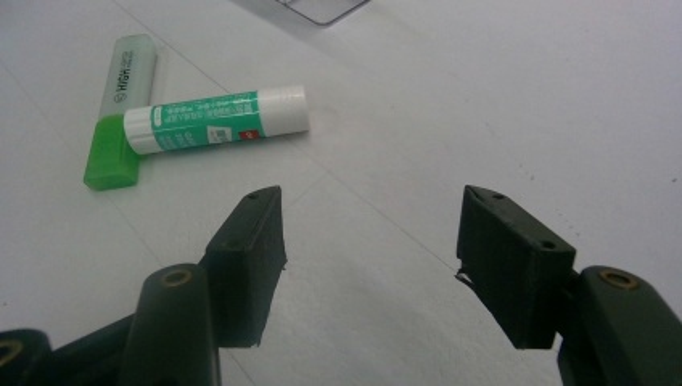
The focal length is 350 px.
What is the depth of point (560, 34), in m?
0.25
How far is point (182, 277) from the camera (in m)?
0.07
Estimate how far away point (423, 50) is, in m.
0.24
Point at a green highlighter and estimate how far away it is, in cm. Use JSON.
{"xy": [111, 168], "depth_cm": 17.9}
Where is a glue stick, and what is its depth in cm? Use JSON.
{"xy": [264, 113], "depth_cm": 18.4}
